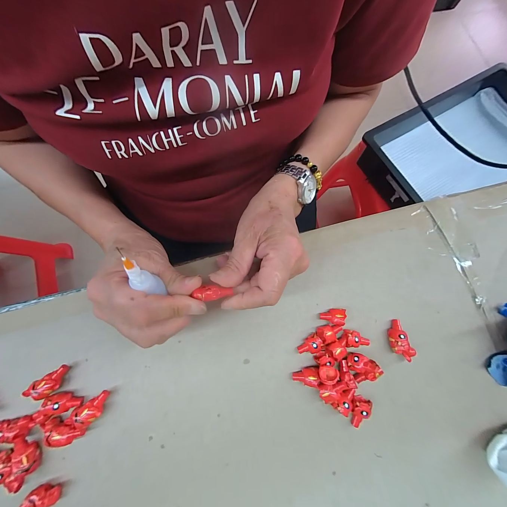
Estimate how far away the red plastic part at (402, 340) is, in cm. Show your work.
Edge pixels: (390, 320), (411, 361)
True size ≈ 4.6 cm
Size in pixels = √((411 − 390)² + (361 − 320)²) = 46 px
Focal length ≈ 220 px
Depth = focal length × true size ÷ size in pixels = 220 × 4.6 ÷ 46 = 22.0 cm
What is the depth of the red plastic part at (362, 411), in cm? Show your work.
Edge pixels: (359, 394), (356, 427)
True size ≈ 3.1 cm
Size in pixels = √((359 − 356)² + (427 − 394)²) = 33 px
Depth = focal length × true size ÷ size in pixels = 220 × 3.1 ÷ 33 = 20.7 cm
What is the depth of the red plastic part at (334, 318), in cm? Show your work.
Edge pixels: (319, 316), (346, 317)
True size ≈ 2.8 cm
Size in pixels = √((346 − 319)² + (317 − 316)²) = 27 px
Depth = focal length × true size ÷ size in pixels = 220 × 2.8 ÷ 27 = 22.8 cm
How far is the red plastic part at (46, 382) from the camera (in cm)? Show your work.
Edge pixels: (21, 395), (71, 367)
True size ≈ 5.3 cm
Size in pixels = √((71 − 21)² + (395 − 367)²) = 57 px
Depth = focal length × true size ÷ size in pixels = 220 × 5.3 ÷ 57 = 20.5 cm
